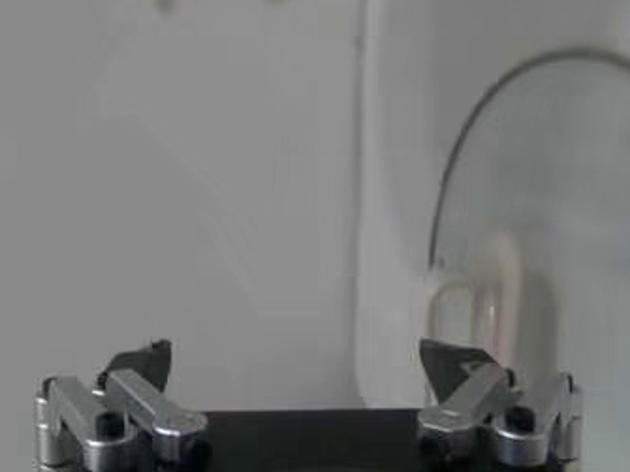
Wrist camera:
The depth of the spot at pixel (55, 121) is 0.58 m.
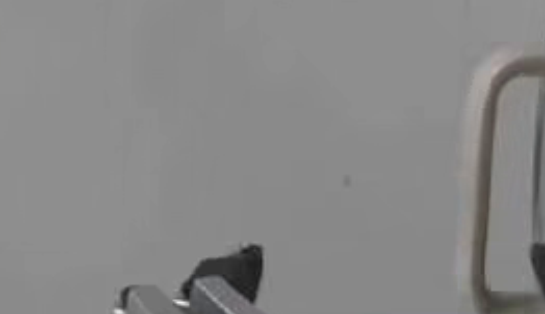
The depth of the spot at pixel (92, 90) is 0.54 m.
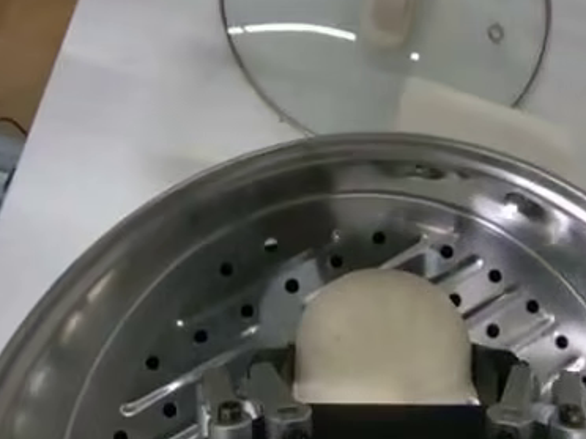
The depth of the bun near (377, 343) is 0.22 m.
